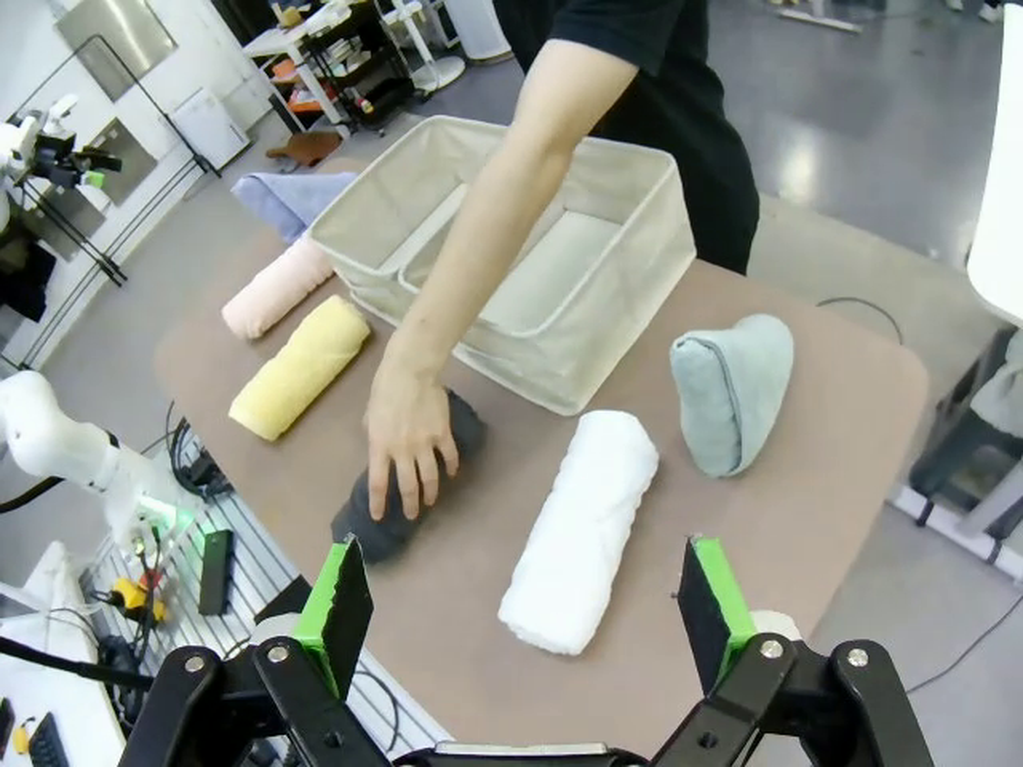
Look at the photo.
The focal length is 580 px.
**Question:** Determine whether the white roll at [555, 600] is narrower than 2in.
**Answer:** Nope.

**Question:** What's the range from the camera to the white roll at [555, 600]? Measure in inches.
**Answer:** About 18.2in.

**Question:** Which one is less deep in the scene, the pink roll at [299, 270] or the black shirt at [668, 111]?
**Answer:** The black shirt.

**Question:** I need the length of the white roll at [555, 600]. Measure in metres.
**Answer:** About 0.219m.

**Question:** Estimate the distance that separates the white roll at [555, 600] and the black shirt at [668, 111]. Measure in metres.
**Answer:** About 0.599m.

